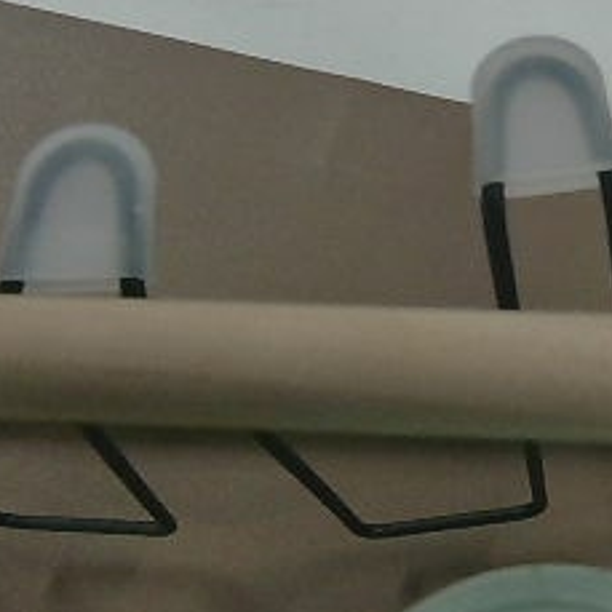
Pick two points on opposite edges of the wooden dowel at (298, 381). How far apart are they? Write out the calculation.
Real size ~ 1.4 cm
Opposite edges: (296, 431), (302, 305)
Size in the image = sqrt((302 - 296)**2 + (431 - 305)**2) = 126 px
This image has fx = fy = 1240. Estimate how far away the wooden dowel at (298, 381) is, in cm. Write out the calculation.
Distance = focal length * real size / size in the image = 1240 * 1.4 / 126 = 13.8 cm
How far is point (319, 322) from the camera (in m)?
0.137
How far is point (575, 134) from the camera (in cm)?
17.2
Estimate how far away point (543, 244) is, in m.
0.344
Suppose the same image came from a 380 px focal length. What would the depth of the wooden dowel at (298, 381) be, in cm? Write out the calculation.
Distance = focal length * real size / size in the image = 380 * 1.4 / 126 = 4.2 cm
